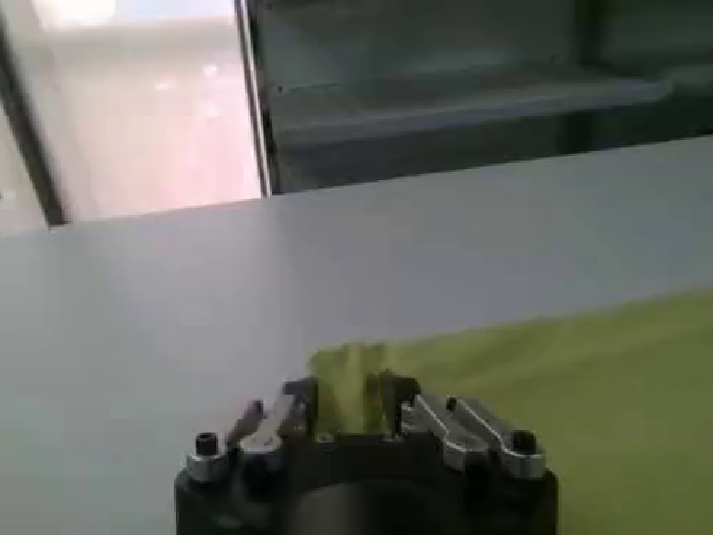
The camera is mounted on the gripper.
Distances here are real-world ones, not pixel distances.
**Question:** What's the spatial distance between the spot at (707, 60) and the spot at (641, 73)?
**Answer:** 15.3 cm

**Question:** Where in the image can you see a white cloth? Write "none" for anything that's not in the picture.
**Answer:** none

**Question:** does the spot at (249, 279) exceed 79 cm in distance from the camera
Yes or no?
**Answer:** no

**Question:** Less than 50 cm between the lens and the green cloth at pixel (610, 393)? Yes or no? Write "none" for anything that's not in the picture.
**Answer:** yes

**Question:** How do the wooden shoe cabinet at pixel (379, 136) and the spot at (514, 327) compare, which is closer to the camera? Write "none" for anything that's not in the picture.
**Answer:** none

